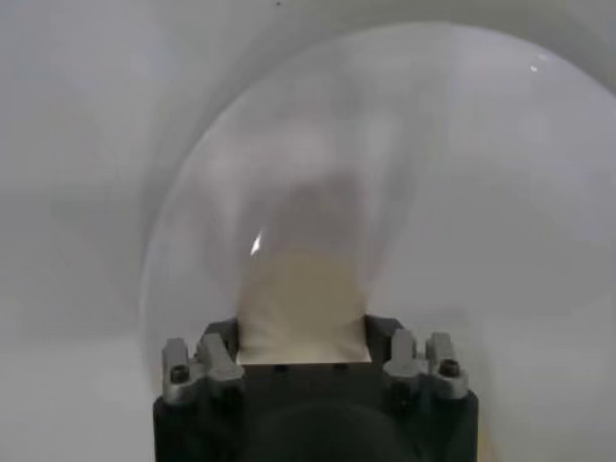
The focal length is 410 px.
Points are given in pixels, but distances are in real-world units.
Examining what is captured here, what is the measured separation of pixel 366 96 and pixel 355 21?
52 mm

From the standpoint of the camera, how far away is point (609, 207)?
24.5 cm

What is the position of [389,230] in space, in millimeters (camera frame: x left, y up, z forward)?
(-48, 0, 245)

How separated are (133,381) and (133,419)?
0.91 inches

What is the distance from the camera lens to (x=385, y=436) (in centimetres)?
12.2

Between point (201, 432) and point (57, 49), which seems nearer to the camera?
point (201, 432)

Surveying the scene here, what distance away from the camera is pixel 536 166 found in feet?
0.805

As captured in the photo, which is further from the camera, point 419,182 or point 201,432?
point 419,182

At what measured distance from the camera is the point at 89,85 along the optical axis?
9.19 inches

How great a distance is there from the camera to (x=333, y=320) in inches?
9.05

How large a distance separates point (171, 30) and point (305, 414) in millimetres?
219

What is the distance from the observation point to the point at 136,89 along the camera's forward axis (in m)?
0.236

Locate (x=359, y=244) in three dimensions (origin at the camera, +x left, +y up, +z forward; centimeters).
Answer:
(-3.0, -0.8, 24.4)

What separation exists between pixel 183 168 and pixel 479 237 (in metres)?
0.175

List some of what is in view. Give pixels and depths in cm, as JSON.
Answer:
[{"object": "plate", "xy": [541, 176], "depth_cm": 24.6}]

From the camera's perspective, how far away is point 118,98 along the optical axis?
0.771 ft

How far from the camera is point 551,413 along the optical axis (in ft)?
0.830
